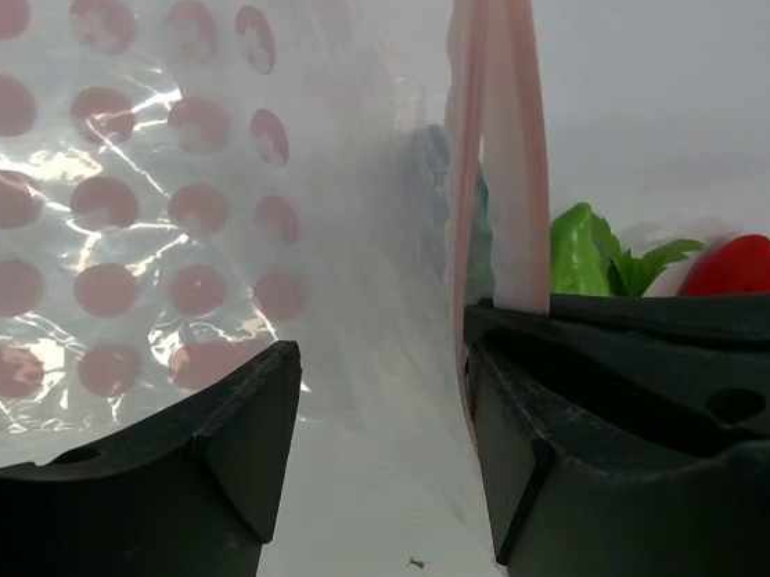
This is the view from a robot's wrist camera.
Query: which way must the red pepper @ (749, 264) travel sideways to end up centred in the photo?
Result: Left
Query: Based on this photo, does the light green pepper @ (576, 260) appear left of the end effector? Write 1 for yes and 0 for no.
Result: 0
